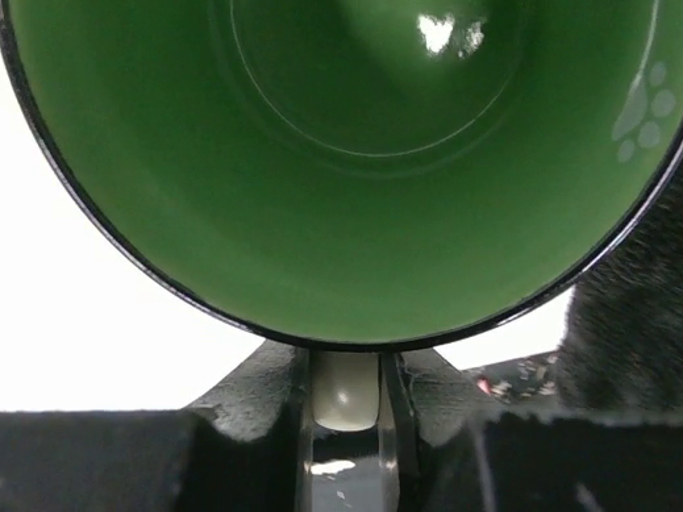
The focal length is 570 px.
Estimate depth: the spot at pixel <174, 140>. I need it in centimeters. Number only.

11.5

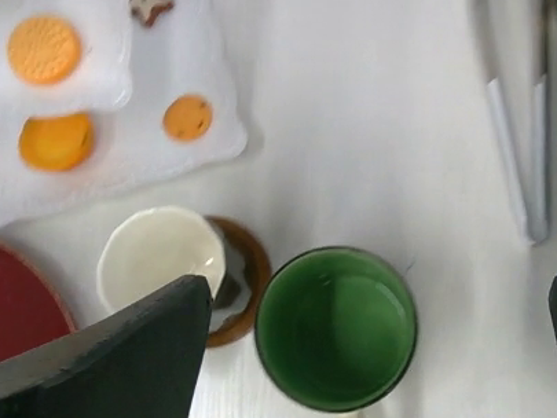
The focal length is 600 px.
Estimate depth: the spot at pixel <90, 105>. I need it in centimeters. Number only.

42.1

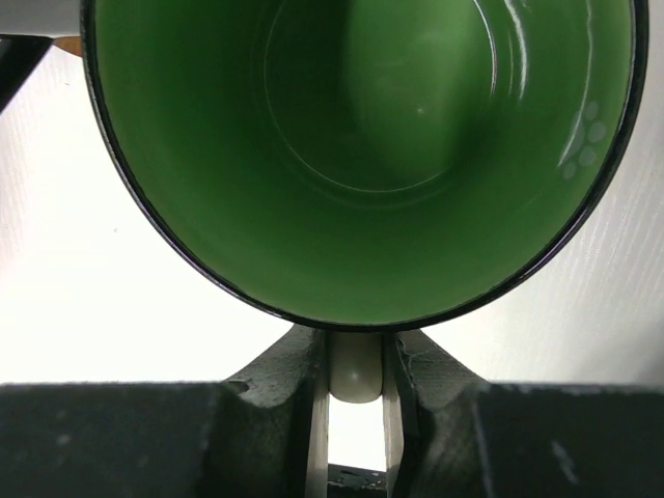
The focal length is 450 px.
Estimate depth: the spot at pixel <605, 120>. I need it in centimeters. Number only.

8.5

